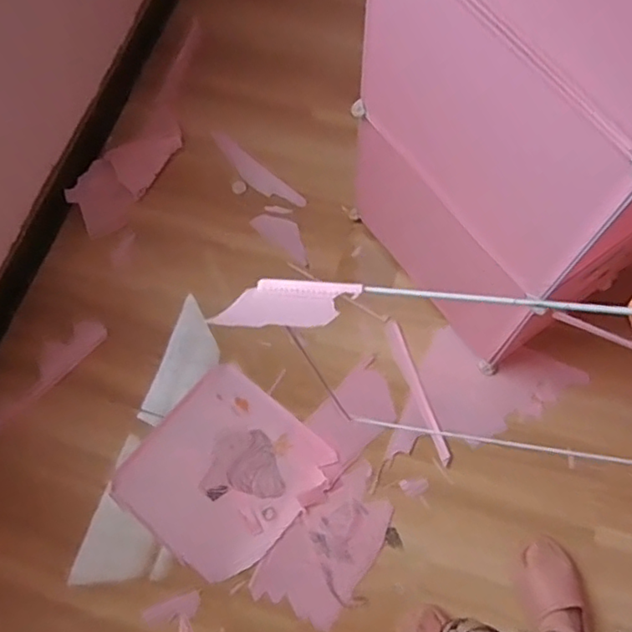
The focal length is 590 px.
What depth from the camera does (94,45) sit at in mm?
1474

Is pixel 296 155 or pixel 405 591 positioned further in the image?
pixel 296 155

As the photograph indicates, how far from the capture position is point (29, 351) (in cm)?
130.5

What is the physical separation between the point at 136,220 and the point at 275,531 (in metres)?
0.796

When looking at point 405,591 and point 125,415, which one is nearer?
point 405,591

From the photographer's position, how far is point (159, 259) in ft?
4.599

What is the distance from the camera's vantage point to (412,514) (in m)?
1.175

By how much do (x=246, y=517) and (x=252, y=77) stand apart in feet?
4.808

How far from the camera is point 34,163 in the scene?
1.376m

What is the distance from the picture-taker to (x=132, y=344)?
133.6 centimetres

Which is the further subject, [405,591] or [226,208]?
[226,208]

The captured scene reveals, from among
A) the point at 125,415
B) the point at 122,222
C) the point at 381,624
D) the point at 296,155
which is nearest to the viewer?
the point at 381,624

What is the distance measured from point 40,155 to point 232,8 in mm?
887

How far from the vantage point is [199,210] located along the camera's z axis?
57.35 inches

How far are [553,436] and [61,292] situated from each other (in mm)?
1138

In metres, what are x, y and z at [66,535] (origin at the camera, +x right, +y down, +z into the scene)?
(-0.502, 0.441, 1.194)

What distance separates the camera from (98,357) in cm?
131.6

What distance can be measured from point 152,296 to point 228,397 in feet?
1.018

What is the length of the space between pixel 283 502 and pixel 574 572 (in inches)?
22.39

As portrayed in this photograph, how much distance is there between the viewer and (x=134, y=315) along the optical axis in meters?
1.354

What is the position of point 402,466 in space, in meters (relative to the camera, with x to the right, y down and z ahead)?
(0.175, 0.304, 1.203)

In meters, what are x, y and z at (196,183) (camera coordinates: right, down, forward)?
(-0.300, -0.334, 1.495)

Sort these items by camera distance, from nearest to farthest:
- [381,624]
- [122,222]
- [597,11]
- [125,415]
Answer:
[597,11] < [381,624] < [125,415] < [122,222]
